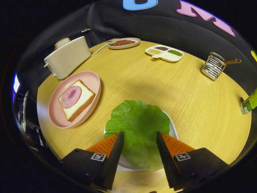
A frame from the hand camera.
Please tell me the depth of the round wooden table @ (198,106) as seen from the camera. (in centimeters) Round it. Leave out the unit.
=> 16
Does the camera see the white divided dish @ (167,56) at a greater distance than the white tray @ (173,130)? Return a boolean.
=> True
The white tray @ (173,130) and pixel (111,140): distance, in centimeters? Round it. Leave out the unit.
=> 12
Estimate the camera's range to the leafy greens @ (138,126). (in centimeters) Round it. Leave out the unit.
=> 15
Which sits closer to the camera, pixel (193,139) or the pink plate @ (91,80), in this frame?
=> pixel (193,139)
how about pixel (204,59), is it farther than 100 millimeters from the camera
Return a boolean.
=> True
